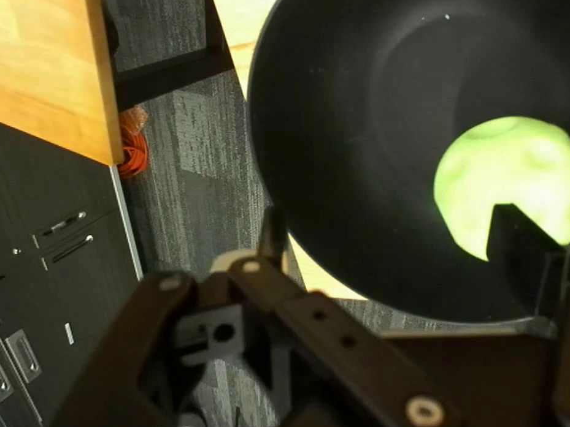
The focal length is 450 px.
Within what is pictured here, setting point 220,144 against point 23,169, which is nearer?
point 23,169

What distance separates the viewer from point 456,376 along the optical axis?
0.080m

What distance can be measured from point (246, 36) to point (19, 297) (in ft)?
4.665

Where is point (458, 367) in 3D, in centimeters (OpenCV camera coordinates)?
(3.3, 2.9, 8.2)

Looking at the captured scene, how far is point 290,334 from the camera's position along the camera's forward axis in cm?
8.7

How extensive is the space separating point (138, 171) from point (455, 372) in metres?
1.769

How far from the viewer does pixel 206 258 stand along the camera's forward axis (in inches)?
72.92

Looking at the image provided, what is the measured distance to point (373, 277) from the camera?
21.7 centimetres

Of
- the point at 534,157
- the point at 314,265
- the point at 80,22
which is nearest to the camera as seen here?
the point at 534,157

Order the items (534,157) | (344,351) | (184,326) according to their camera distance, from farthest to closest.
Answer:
1. (534,157)
2. (184,326)
3. (344,351)

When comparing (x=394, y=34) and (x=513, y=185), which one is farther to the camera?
(x=394, y=34)

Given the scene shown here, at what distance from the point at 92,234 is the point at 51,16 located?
115.4 centimetres

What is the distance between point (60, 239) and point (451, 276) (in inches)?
59.14

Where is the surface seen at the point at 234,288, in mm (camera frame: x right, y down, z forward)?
(-12, 19, 112)

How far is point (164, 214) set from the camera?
184.9cm

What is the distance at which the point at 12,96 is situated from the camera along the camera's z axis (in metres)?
0.692

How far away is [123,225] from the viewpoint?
1738 millimetres

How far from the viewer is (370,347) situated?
0.080 meters

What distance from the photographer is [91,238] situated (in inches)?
63.35

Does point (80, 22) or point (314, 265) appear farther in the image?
point (80, 22)

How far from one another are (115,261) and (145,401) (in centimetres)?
178.0

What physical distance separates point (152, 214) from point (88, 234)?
328mm

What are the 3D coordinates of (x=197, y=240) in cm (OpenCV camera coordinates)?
(-34.1, 10.8, 182.1)
